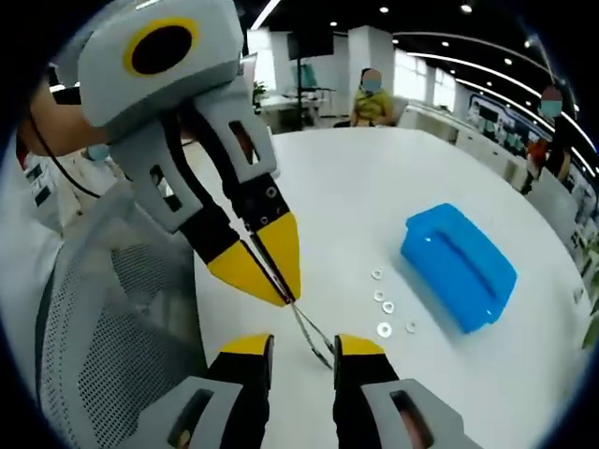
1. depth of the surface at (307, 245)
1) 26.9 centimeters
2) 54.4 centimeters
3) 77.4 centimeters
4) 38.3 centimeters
1
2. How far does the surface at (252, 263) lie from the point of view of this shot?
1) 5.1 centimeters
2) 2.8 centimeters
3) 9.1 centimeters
3
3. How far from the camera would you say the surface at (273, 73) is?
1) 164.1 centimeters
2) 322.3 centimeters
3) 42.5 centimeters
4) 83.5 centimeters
2
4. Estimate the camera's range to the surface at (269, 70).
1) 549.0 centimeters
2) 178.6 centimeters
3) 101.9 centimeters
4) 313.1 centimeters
4
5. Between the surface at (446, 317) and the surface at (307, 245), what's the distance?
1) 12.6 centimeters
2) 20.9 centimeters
2
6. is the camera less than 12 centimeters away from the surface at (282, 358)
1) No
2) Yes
1
